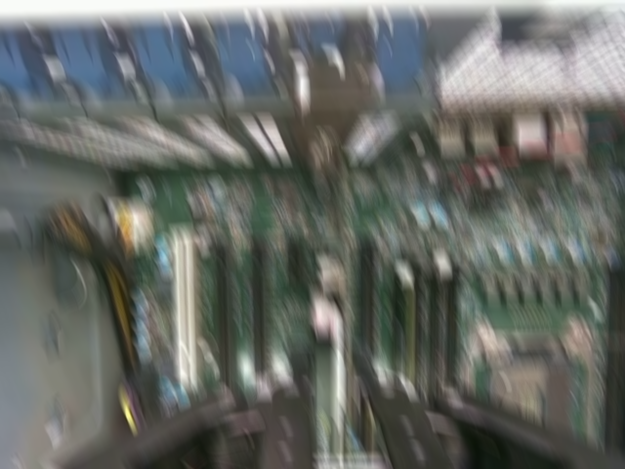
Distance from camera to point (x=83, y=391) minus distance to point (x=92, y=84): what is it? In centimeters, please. 8.5
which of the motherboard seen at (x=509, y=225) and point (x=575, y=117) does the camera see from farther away motherboard seen at (x=509, y=225)
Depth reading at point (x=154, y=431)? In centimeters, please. 8.2
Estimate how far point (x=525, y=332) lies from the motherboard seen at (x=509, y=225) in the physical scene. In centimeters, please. 6.3
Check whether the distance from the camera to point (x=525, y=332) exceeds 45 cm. Nope
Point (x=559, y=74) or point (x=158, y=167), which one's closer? point (x=559, y=74)
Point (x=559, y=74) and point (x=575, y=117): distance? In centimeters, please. 5.7
